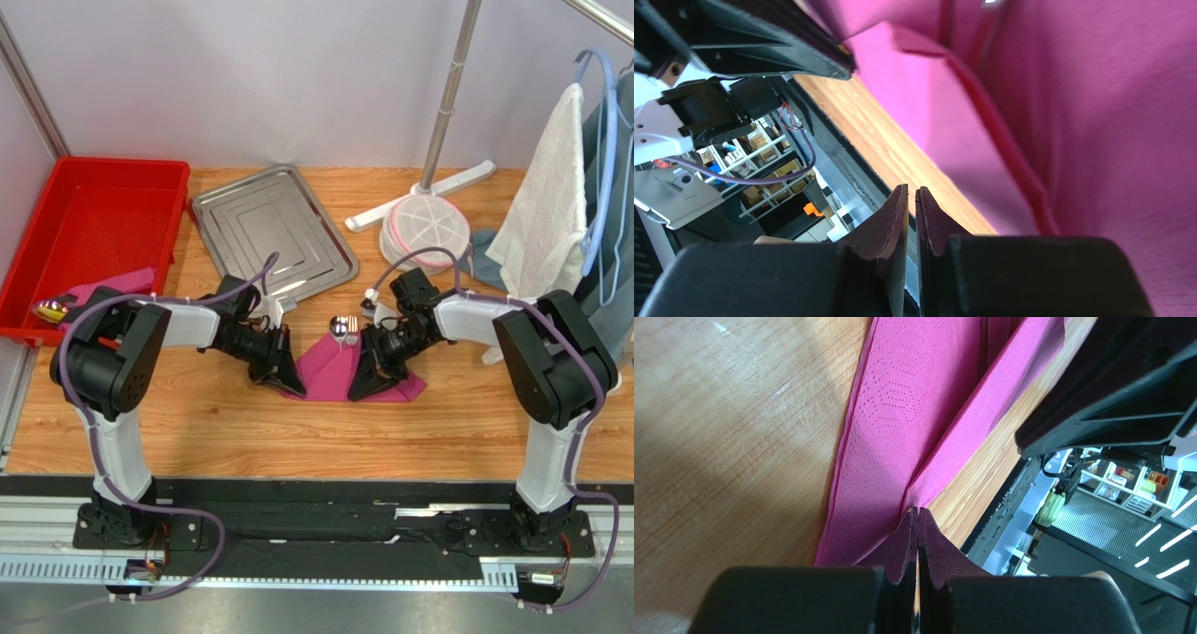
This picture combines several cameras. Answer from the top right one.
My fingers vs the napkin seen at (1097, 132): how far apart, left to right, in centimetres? 4.8 cm right.
